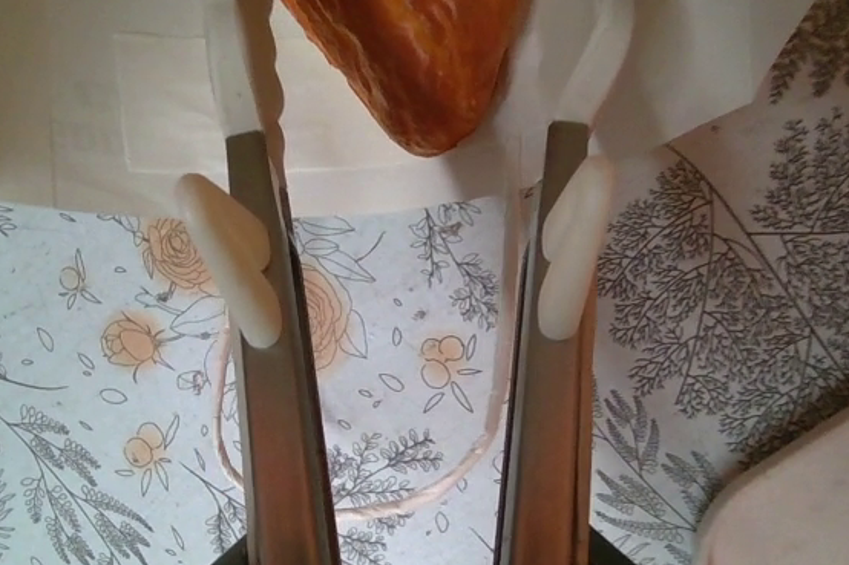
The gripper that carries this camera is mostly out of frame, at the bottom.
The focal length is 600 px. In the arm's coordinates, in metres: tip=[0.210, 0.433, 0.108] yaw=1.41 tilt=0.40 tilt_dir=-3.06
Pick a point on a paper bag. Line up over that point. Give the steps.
Paper bag: pixel (62, 92)
Going straight down, the gripper lands at: (443, 426)
Gap right in the image ≈ -0.122 m
Gap up in the image ≈ 0.110 m
Image right, in the arm's axes = (cos(yaw), sin(yaw)) = (cos(1.41), sin(1.41)) = (0.160, 0.987)
Image up, in the arm's axes = (-sin(yaw), cos(yaw)) = (-0.987, 0.160)
Move = gap right × image right + gap up × image up = -0.122 × (0.160, 0.987) + 0.110 × (-0.987, 0.160) = (-0.128, -0.103) m
New position = tip + move = (0.210, 0.433) + (-0.128, -0.103) = (0.082, 0.330) m
Length of the move = √((-0.128)² + (-0.103)²) = 0.164 m
Lined up already (within 0.02 m)? 0.164 ≥ 0.02, so no
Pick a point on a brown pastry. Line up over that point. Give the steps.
Brown pastry: pixel (420, 46)
Going straight down, the gripper lands at: (443, 426)
Gap right in the image ≈ -0.002 m
Gap up in the image ≈ 0.099 m
Image right, in the arm's axes = (cos(yaw), sin(yaw)) = (cos(1.41), sin(1.41)) = (0.160, 0.987)
Image up, in the arm's axes = (-sin(yaw), cos(yaw)) = (-0.987, 0.160)
Move = gap right × image right + gap up × image up = -0.002 × (0.160, 0.987) + 0.099 × (-0.987, 0.160) = (-0.098, 0.014) m
New position = tip + move = (0.210, 0.433) + (-0.098, 0.014) = (0.112, 0.447) m
Length of the move = √((-0.098)² + 0.014²) = 0.099 m
Lined up already (within 0.02 m)? 0.099 ≥ 0.02, so no
